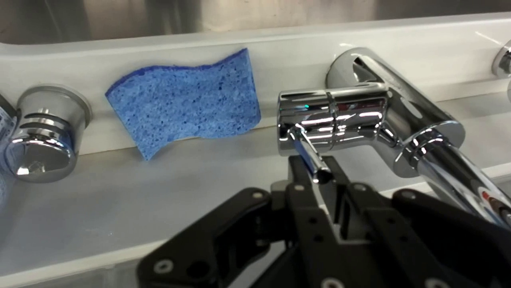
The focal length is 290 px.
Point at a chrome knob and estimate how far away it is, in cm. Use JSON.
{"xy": [43, 132], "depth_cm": 18.2}
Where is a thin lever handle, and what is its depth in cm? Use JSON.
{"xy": [307, 151], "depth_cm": 17.5}
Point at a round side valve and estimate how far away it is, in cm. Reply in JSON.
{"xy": [307, 114], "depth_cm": 19.8}
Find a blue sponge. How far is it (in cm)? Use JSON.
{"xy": [187, 95], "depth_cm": 22.5}
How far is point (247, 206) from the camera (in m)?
0.11
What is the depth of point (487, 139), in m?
0.30
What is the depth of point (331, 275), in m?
0.07
